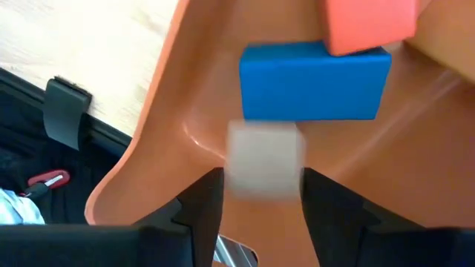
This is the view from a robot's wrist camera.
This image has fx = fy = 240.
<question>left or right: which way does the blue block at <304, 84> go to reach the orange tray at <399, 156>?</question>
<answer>right</answer>
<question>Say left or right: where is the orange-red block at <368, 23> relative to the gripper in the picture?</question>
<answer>right</answer>
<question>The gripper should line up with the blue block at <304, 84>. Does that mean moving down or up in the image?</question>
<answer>up</answer>
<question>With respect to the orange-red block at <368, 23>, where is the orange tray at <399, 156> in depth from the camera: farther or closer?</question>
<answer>farther</answer>
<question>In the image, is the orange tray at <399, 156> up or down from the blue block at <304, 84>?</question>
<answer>down</answer>
